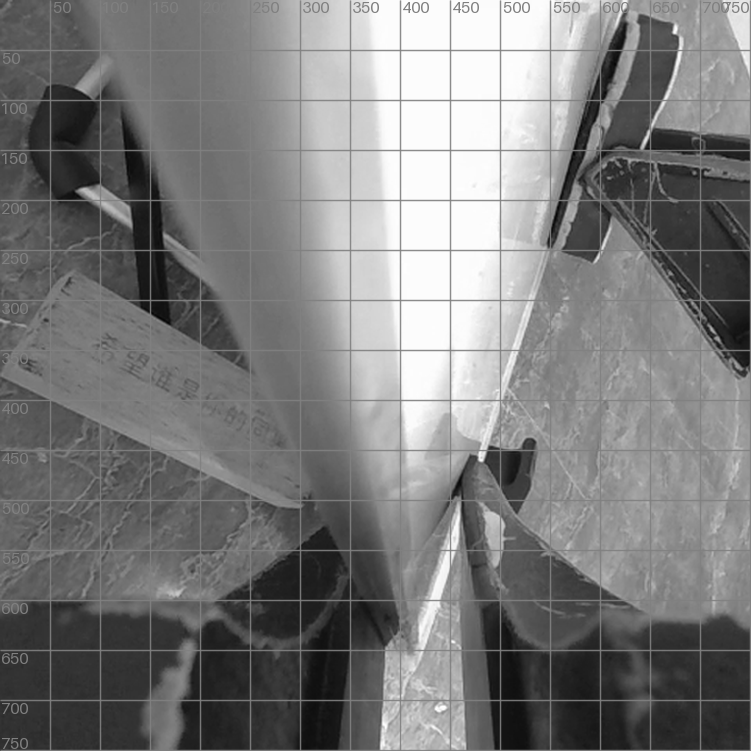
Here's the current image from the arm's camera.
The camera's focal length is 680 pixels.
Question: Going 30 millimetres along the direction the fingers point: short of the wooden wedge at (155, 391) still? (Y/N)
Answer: N

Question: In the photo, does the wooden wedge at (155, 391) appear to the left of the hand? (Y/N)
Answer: Y

